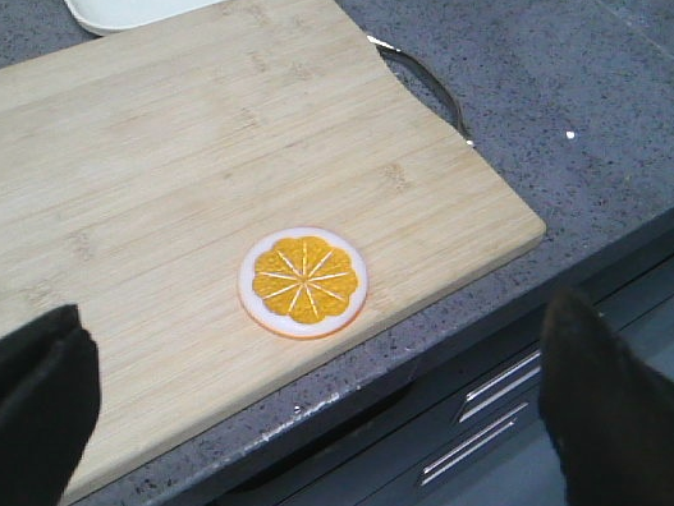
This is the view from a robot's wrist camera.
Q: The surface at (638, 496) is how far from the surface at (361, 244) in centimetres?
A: 22.4 cm.
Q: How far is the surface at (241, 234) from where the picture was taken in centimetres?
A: 29.9 cm.
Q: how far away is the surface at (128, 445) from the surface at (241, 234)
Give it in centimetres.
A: 10.3 cm.
